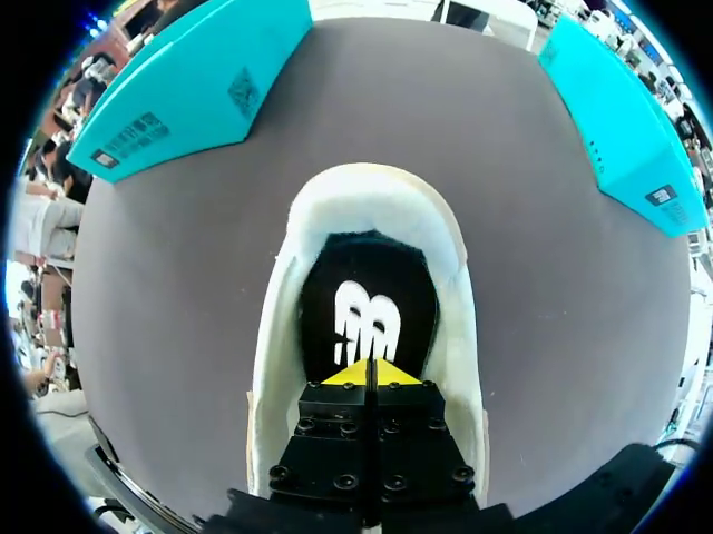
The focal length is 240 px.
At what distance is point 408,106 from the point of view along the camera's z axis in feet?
0.607

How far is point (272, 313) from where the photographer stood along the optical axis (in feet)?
0.267

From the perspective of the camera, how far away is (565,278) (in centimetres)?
16.3

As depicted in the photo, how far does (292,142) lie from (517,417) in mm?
322

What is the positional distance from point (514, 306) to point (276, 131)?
26.5cm

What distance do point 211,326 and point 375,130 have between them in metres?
0.226

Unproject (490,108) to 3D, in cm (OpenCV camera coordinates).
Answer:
(12.9, -18.1, 18.5)

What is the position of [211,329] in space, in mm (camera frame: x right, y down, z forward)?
(-141, 49, 165)

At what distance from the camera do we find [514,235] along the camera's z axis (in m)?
0.169

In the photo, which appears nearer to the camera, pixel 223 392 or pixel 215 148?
pixel 223 392

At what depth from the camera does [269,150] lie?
0.182 meters

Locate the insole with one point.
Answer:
[369,290]

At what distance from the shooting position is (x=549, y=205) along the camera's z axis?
0.171 m

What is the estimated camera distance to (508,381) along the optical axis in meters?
0.155

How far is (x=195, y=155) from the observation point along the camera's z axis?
0.186 m

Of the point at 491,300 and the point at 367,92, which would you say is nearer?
the point at 491,300

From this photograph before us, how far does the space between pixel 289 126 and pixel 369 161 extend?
0.094m

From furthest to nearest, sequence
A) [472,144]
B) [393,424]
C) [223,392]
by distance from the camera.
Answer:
[472,144]
[223,392]
[393,424]
